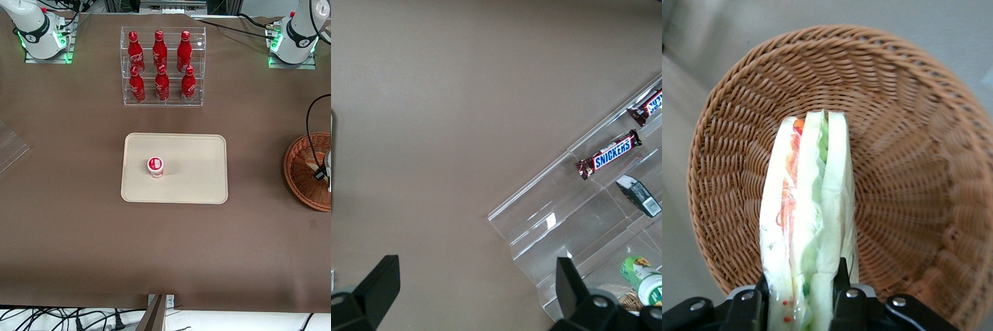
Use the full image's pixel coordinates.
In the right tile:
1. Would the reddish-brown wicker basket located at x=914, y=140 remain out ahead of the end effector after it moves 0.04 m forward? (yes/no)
Yes
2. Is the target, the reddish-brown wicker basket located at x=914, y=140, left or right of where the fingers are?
Right
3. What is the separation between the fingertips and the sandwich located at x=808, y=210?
43 mm
